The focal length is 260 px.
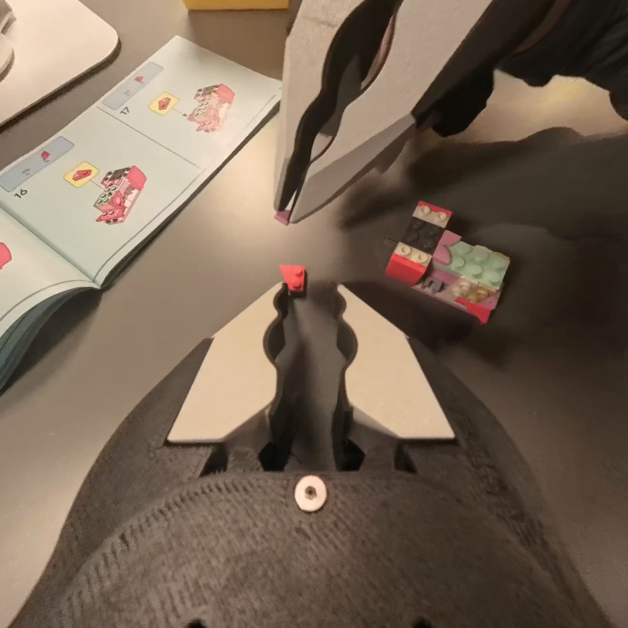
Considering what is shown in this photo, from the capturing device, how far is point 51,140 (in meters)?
0.198

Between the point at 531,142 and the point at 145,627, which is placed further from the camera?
the point at 531,142

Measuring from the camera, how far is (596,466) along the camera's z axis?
12.4 centimetres

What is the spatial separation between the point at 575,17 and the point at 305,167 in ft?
0.437

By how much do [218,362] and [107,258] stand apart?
0.136 metres

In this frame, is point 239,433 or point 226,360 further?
point 226,360

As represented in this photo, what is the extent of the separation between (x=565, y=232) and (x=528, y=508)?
0.176 m

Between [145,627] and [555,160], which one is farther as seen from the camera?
[555,160]

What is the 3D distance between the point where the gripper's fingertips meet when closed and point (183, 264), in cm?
8.5

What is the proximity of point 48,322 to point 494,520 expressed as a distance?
224mm

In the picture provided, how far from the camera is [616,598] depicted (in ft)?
0.361

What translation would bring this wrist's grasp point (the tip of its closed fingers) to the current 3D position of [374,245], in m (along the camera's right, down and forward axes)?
(0.037, -0.027, 0.010)

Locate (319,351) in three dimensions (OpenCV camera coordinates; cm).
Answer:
(0.3, 2.1, 14.6)

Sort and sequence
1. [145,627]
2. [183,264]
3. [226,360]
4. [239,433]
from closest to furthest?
[145,627]
[239,433]
[226,360]
[183,264]

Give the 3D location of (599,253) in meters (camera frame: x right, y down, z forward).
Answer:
(0.167, -0.035, 0.154)

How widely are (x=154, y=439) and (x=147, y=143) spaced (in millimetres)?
219

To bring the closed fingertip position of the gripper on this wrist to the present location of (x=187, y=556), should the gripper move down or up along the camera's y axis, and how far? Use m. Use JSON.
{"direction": "down", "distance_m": 0.054}

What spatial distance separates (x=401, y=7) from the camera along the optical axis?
89mm

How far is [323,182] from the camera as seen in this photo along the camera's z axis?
114mm

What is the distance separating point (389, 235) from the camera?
164mm

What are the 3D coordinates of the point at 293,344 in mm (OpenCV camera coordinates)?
(-11, 17, 148)

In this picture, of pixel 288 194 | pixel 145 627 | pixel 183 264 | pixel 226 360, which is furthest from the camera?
pixel 183 264

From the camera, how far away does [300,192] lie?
0.391ft

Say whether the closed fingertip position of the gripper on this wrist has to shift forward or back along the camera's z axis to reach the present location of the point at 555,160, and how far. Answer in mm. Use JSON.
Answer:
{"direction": "forward", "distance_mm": 21}

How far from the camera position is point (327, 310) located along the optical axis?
5.99 inches

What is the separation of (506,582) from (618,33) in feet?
0.723

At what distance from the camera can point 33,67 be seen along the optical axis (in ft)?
0.717
